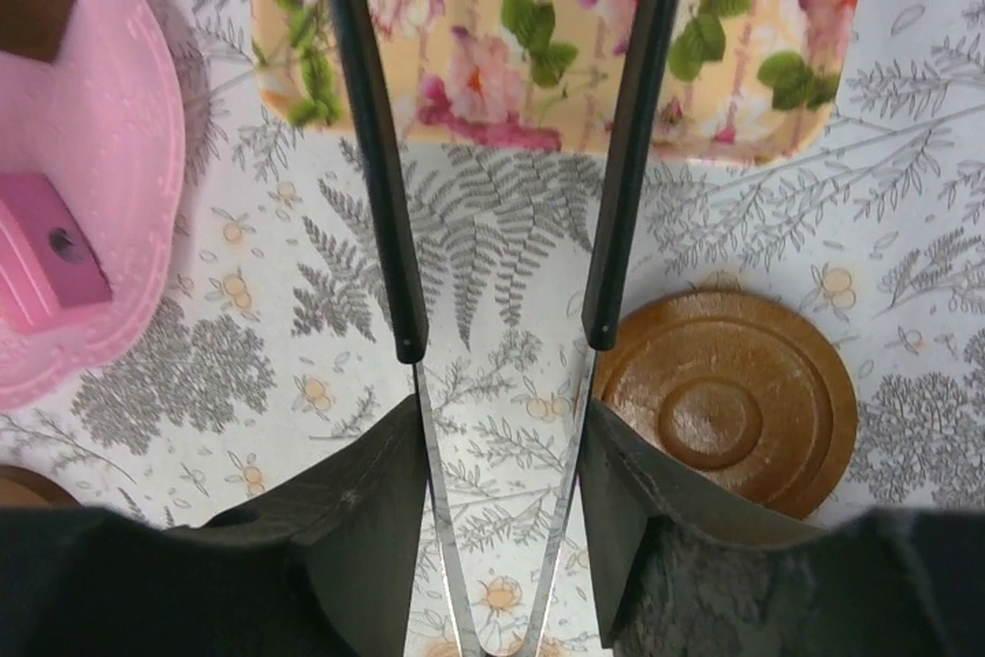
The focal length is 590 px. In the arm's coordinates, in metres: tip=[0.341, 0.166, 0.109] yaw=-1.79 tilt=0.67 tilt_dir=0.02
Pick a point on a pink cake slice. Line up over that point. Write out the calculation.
Pink cake slice: pixel (11, 218)
Going straight down, the gripper lands at: (552, 322)
Offset right in the image ≈ -0.225 m
Offset up in the image ≈ 0.045 m
Image right, in the arm's axes = (cos(yaw), sin(yaw)) = (cos(-1.79), sin(-1.79)) = (-0.217, -0.976)
Image up, in the arm's axes = (-sin(yaw), cos(yaw)) = (0.976, -0.217)
Move = offset right · image right + offset up · image up = -0.225 · (-0.217, -0.976) + 0.045 · (0.976, -0.217) = (0.093, 0.210) m
Target = tip + move = (0.341, 0.166) + (0.093, 0.210) = (0.434, 0.376) m
Length of the move = √(0.093² + 0.210²) = 0.230 m
Lined up already (within 0.02 m)? 0.230 ≥ 0.02, so no
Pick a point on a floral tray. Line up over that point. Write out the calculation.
Floral tray: pixel (502, 67)
Going straight down, the gripper lands at: (552, 322)
Offset right in the image ≈ -0.019 m
Offset up in the image ≈ 0.099 m
Image right, in the arm's axes = (cos(yaw), sin(yaw)) = (cos(-1.79), sin(-1.79)) = (-0.217, -0.976)
Image up, in the arm's axes = (-sin(yaw), cos(yaw)) = (0.976, -0.217)
Move = offset right · image right + offset up · image up = -0.019 · (-0.217, -0.976) + 0.099 · (0.976, -0.217) = (0.101, -0.003) m
Target = tip + move = (0.341, 0.166) + (0.101, -0.003) = (0.442, 0.163) m
Length of the move = √(0.101² + (-0.003)²) = 0.101 m
Lined up already (within 0.02 m)? 0.101 ≥ 0.02, so no
